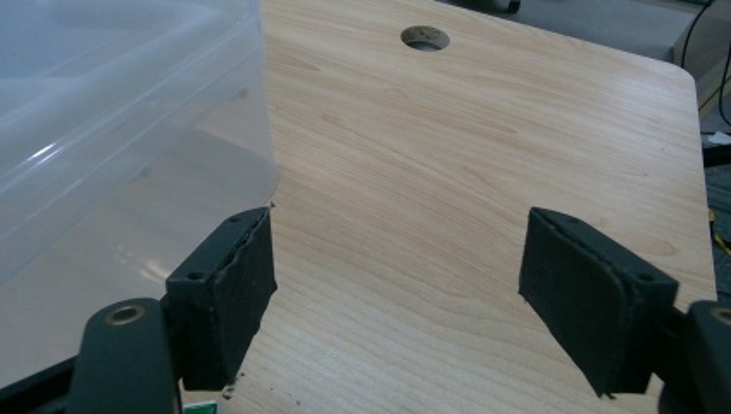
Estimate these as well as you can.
Let me check the distance from the box near 104,111 to the spot at pixel 507,309.
[A] 20 cm
[B] 29 cm
[C] 14 cm
[D] 41 cm
[A] 20 cm
Depth reading at the spot at pixel 507,309?
[A] 85 cm
[B] 42 cm
[C] 20 cm
[D] 174 cm
[C] 20 cm
Camera distance of the box near 104,111?
[A] 23 cm
[B] 12 cm
[B] 12 cm
